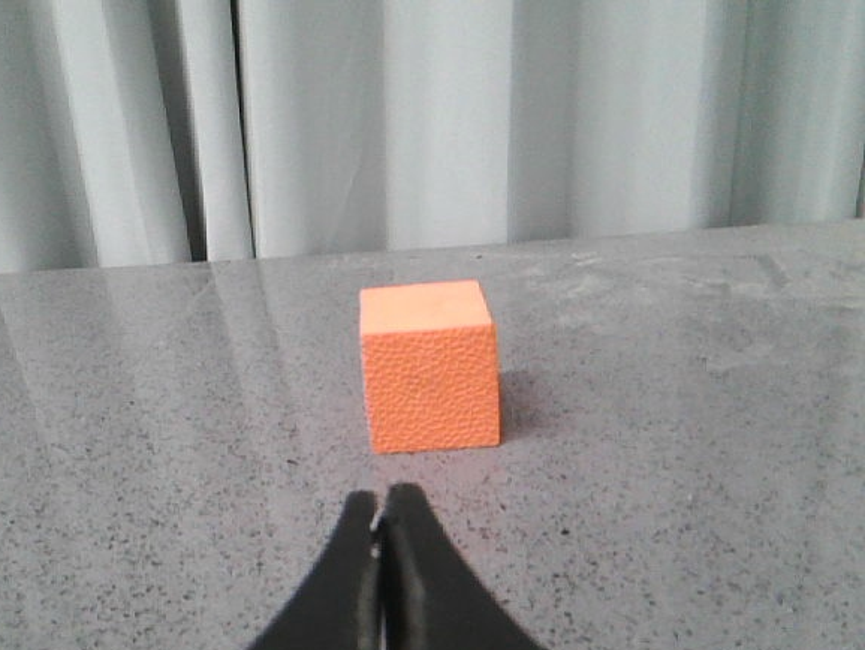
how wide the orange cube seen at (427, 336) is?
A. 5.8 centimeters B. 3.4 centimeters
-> A.
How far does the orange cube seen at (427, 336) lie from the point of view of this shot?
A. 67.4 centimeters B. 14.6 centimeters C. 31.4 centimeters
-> C.
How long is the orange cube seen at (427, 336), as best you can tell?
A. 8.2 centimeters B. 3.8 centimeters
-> A.
